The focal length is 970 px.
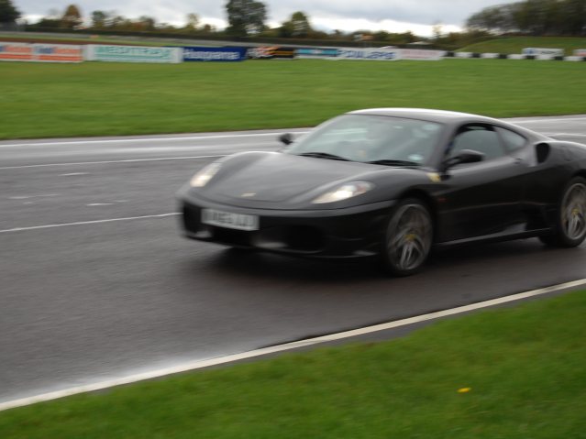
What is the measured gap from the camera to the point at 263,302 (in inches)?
269

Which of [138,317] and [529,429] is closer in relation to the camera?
[529,429]

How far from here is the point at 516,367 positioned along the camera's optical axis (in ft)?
16.1

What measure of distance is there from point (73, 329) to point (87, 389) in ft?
4.28

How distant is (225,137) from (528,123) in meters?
10.1

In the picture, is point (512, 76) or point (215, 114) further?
point (512, 76)

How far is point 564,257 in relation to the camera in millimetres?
8958

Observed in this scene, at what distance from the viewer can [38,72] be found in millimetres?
42286

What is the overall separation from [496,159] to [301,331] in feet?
11.3

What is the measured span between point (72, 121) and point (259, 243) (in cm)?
1693

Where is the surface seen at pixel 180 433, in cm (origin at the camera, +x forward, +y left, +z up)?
(389, 45, -86)

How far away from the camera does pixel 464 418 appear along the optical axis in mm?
4158

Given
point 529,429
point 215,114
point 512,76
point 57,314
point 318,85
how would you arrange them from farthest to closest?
point 512,76 → point 318,85 → point 215,114 → point 57,314 → point 529,429

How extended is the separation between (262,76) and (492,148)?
122 ft

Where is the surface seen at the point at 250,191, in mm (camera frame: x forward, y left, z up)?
(7748, 338, 228)

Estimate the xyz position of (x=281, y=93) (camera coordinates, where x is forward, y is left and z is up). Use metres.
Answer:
(35.31, 0.40, 4.59)

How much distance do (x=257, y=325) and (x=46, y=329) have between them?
4.33 feet

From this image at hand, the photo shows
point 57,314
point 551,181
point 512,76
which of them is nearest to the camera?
point 57,314

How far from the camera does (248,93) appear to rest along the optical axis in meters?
34.9

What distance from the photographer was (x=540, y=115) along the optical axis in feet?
98.5

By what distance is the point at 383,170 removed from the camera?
787 cm

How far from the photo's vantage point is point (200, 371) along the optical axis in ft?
16.5

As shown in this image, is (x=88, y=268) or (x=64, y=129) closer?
(x=88, y=268)
